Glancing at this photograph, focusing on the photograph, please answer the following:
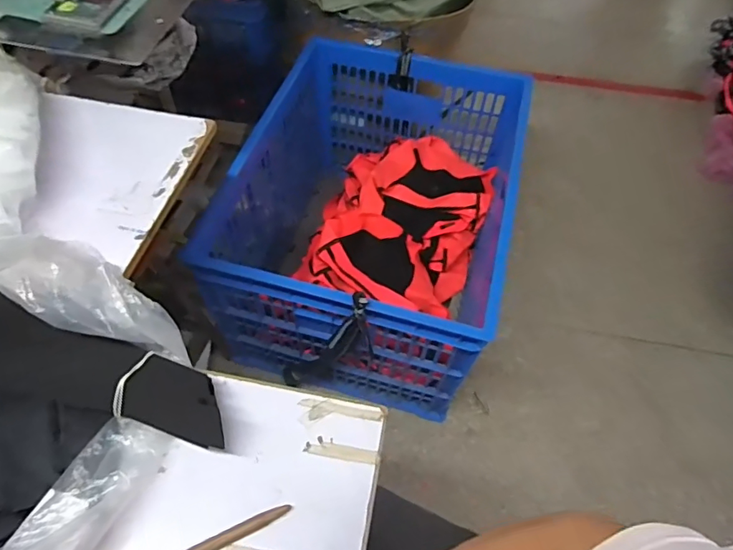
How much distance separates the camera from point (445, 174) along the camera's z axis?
1511mm

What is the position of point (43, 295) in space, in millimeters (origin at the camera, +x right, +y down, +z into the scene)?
(-316, 20, 479)

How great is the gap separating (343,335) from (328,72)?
83.8cm

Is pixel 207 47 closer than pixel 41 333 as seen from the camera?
No

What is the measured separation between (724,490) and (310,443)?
3.981 feet

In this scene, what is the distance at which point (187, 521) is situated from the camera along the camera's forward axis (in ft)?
1.581

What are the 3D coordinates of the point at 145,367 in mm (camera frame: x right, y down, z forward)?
(-232, 97, 516)

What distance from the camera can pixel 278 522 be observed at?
0.468 meters

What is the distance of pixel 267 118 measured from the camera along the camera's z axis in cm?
121.7

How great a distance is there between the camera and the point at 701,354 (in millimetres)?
1359

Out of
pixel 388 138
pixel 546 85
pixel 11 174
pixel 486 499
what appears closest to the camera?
pixel 11 174

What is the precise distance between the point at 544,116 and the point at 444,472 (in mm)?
1425

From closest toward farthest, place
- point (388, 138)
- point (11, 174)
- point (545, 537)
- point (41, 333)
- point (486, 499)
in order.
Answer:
point (545, 537), point (41, 333), point (11, 174), point (486, 499), point (388, 138)

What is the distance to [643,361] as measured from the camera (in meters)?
1.364

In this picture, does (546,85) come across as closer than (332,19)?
No

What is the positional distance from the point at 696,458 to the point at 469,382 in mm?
581

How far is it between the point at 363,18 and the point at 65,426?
126.2cm

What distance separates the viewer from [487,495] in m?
1.173

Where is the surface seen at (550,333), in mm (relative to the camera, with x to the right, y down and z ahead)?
(512, 162, 1397)

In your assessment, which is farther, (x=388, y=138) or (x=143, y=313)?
(x=388, y=138)

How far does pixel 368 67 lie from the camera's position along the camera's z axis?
1410 millimetres

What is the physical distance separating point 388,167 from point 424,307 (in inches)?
16.46

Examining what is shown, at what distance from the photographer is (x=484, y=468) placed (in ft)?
4.014
